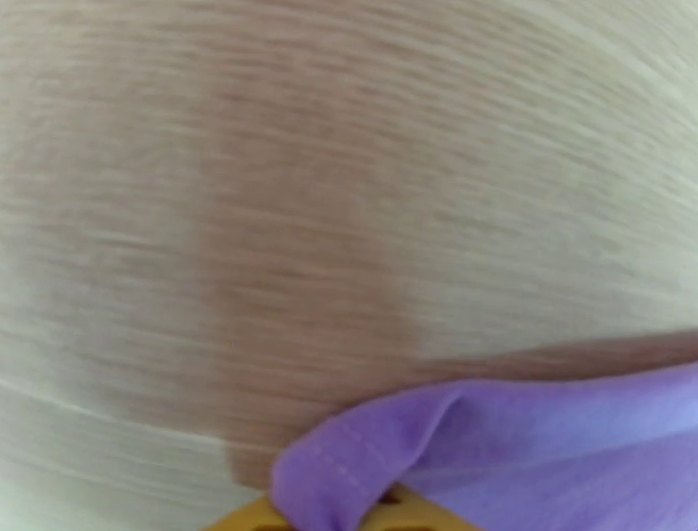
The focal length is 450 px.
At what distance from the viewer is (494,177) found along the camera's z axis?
0.06 metres

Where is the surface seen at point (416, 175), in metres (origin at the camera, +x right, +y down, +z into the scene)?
(0.010, -0.013, 0.062)

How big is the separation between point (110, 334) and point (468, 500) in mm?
86

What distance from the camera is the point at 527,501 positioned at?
0.320 feet

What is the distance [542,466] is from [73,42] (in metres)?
0.13

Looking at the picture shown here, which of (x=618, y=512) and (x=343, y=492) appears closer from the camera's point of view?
(x=343, y=492)

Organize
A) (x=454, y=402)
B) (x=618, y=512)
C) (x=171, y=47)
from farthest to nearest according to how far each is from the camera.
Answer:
(x=618, y=512) → (x=454, y=402) → (x=171, y=47)

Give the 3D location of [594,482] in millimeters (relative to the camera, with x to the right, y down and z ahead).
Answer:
(70, 61, 100)

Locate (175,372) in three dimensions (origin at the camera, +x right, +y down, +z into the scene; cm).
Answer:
(-3.1, 1.9, 7.4)

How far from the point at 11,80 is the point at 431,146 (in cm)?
6.7

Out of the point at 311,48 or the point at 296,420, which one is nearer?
the point at 311,48

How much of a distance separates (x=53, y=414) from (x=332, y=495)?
63mm

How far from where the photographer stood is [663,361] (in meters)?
0.09

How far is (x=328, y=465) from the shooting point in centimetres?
7.3

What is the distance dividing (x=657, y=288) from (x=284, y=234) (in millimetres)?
75

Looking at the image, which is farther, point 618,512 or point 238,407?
point 618,512

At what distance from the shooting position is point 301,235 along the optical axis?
6.5 centimetres

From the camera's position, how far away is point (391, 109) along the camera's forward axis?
0.190 ft

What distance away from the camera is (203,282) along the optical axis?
67 mm

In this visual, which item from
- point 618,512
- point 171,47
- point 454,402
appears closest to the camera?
point 171,47

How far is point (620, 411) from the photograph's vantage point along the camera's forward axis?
0.09 m

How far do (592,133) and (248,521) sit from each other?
86 mm

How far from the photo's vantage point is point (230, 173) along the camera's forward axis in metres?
0.06
